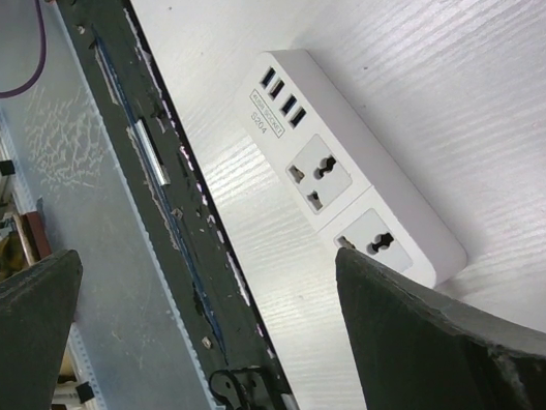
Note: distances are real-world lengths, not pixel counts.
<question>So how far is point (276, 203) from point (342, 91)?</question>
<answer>9.3 centimetres</answer>
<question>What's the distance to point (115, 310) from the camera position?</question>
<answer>56.9 centimetres</answer>
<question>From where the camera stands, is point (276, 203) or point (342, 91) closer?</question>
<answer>point (342, 91)</answer>
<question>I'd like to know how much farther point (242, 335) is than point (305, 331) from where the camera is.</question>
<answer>5.3 centimetres</answer>
